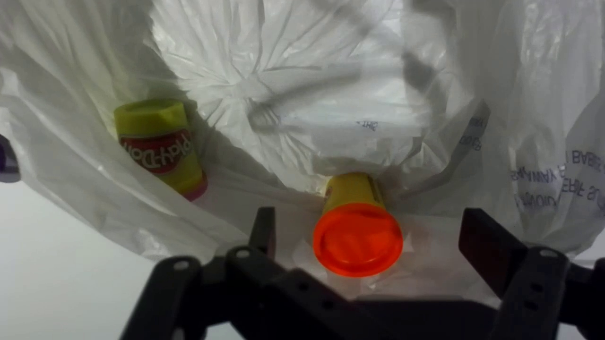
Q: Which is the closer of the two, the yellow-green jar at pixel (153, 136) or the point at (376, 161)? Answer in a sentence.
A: That's the yellow-green jar at pixel (153, 136).
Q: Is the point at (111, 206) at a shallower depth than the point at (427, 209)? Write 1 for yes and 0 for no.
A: 1
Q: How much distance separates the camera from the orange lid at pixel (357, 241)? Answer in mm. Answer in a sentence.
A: The depth is 199 millimetres.
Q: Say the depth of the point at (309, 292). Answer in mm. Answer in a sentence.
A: Its depth is about 90 millimetres.
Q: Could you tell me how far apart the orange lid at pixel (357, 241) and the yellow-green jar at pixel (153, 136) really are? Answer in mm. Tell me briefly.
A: Approximately 127 millimetres.
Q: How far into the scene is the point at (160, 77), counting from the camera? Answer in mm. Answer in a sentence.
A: It's about 207 millimetres away.
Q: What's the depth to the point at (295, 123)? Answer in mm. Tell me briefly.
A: 214 millimetres from the camera.
